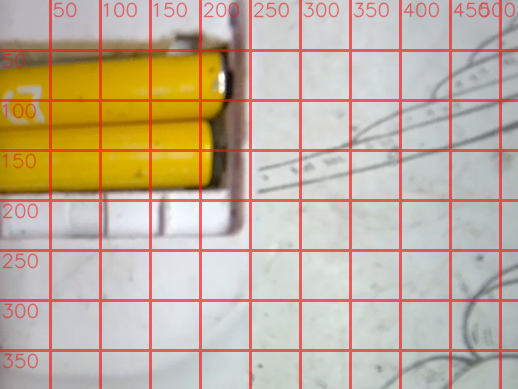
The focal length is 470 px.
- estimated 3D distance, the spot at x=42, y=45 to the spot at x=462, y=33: 7.6 cm
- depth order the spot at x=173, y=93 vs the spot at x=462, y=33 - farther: The spot at x=462, y=33
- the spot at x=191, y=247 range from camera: 7.1 cm
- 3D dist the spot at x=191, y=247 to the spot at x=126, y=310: 1.3 cm
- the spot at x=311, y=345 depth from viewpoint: 9.9 cm
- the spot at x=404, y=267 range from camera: 10.3 cm
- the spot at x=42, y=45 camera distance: 6.9 cm
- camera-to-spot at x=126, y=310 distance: 6.8 cm
